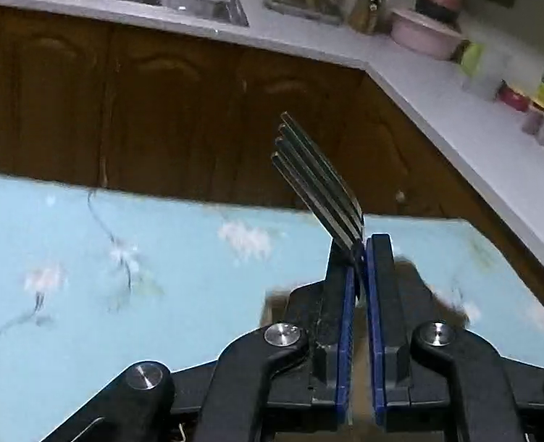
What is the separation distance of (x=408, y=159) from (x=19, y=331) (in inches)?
33.39

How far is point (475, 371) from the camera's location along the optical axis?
0.236ft

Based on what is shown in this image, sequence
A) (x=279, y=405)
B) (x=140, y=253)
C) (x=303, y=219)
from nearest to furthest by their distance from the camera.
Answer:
(x=279, y=405), (x=140, y=253), (x=303, y=219)

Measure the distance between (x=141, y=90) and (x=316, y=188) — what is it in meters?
1.146

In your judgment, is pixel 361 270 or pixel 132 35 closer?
pixel 361 270

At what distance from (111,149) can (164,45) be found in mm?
350

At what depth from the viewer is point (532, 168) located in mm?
819

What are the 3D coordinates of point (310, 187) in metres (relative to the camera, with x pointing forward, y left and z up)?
(0.114, -0.010, 0.009)

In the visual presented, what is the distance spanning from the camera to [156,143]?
4.110 feet

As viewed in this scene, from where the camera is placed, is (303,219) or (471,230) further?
(471,230)

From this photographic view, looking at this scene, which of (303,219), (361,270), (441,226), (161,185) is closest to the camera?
(361,270)

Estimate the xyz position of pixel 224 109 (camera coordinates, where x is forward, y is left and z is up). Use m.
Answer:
(1.220, 0.138, 0.307)

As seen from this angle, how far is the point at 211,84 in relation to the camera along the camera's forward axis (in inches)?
45.90

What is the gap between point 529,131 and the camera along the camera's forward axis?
998 mm

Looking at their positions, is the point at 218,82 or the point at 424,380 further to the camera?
the point at 218,82

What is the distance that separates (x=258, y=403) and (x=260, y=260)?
0.434 metres

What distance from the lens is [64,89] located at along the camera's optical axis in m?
1.103

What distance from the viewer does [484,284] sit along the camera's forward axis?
55.3 centimetres

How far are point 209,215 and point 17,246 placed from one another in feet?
0.780

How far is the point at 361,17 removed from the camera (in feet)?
4.833

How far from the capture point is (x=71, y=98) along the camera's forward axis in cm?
112.1

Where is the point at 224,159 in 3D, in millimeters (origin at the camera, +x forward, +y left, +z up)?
(1324, 144, 179)
